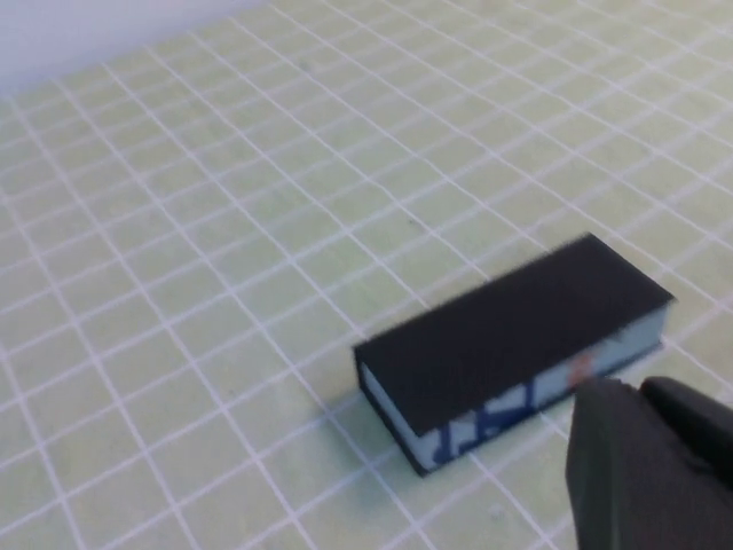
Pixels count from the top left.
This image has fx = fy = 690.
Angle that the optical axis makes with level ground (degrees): 46°
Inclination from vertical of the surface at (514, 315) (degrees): 89°
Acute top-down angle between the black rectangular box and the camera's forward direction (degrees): 64°
